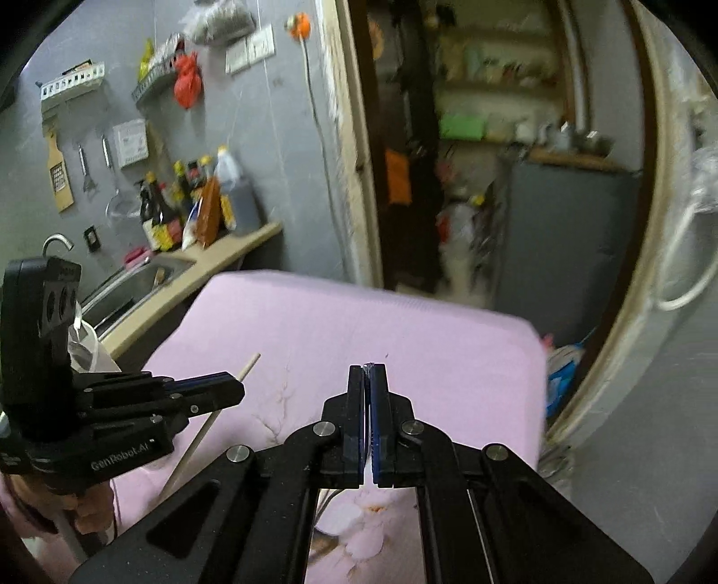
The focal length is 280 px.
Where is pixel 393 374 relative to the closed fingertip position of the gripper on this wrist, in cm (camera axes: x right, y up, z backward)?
(3.1, -3.4, -14.1)

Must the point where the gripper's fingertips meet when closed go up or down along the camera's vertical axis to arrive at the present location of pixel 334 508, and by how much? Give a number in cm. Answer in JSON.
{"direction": "down", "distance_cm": 12.2}

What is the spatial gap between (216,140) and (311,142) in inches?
13.97

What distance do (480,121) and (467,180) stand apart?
0.43m

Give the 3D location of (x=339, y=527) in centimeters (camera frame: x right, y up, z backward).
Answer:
(-1.6, -16.8, -15.7)

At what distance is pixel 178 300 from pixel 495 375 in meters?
0.57

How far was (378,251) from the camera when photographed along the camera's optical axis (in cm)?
71.0

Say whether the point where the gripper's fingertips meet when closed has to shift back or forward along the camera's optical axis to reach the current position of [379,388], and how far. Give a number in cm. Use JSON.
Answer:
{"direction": "back", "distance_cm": 2.9}

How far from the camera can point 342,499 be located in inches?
6.99

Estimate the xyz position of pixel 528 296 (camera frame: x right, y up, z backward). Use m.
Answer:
(0.625, 0.026, -0.896)

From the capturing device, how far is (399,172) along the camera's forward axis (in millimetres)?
1262

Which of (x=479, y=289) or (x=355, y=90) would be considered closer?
(x=355, y=90)

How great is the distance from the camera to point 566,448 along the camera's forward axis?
706 mm

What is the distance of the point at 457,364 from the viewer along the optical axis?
0.862 ft

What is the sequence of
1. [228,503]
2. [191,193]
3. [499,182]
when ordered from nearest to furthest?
[228,503] < [191,193] < [499,182]

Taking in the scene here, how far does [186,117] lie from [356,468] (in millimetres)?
1043

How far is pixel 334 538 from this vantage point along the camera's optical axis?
0.488 ft

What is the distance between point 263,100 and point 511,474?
0.76 meters

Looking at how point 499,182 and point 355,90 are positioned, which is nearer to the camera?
point 355,90

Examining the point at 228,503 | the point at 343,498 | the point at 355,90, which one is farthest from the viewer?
the point at 355,90

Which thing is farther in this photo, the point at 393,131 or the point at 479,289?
the point at 479,289

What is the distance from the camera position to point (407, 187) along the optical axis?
1.29 metres

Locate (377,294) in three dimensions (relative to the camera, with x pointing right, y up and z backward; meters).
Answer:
(0.021, 0.011, -0.355)

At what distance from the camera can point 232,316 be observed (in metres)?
0.36

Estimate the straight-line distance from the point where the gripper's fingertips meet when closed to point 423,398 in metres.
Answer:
0.14

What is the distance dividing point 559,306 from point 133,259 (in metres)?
1.56

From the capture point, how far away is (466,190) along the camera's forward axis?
63.03 inches
